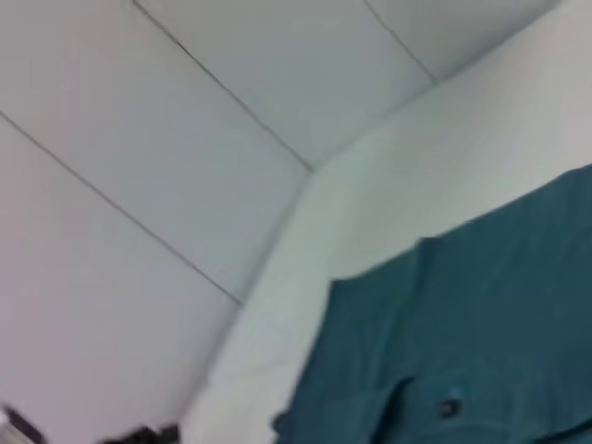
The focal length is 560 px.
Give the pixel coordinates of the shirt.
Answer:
(462, 324)

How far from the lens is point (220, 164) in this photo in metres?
1.234

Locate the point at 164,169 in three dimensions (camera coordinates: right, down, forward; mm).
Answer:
(-282, -113, 1153)

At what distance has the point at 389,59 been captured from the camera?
3.528ft

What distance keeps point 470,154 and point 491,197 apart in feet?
0.438

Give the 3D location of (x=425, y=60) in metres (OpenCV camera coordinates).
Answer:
(0.230, -0.306, 1.049)

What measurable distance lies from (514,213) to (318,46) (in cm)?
64.5

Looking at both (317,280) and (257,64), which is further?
(257,64)

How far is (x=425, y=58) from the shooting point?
104.7 centimetres

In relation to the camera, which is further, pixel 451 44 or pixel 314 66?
pixel 314 66

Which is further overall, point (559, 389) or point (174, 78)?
point (174, 78)

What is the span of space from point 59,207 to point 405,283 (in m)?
0.668

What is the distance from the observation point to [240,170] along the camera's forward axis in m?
1.258

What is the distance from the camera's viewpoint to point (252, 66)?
120.4cm

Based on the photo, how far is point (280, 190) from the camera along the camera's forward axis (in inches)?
51.47

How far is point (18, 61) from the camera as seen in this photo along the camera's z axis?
1.028 m

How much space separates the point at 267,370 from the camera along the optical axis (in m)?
0.823

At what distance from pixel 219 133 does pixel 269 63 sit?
191 millimetres
